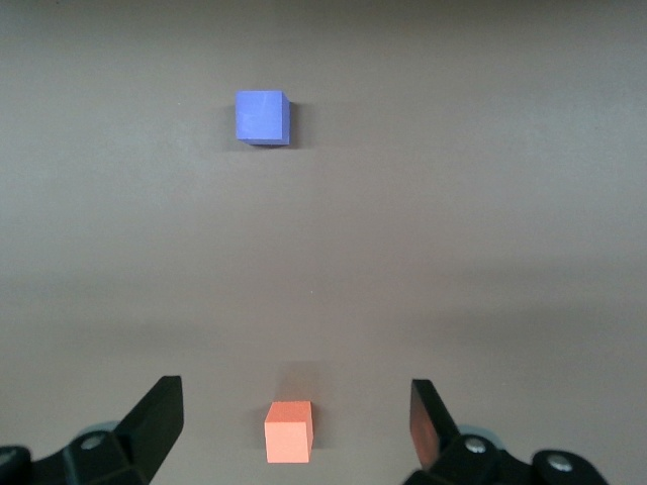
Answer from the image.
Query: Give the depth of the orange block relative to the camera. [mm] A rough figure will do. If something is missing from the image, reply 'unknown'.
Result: 557 millimetres.
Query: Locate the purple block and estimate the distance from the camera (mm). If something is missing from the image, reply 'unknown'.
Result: <263, 117>, 495 millimetres
